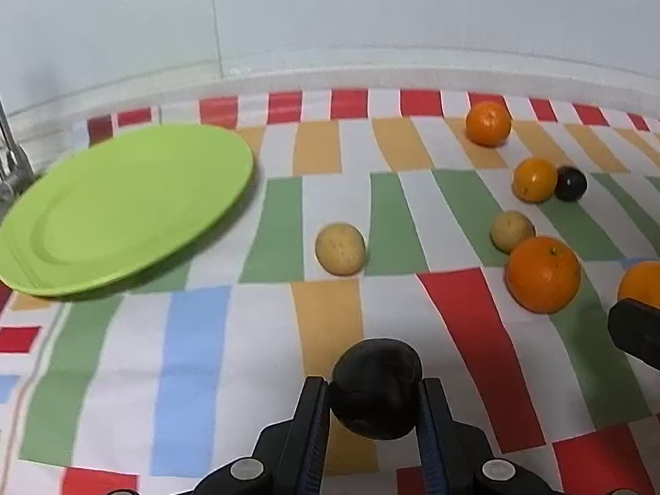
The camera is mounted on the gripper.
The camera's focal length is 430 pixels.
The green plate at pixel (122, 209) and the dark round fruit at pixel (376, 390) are 26.4 centimetres apart.
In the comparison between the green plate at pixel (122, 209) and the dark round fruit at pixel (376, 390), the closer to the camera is the dark round fruit.
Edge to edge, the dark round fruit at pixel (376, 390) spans 2.5 centimetres.
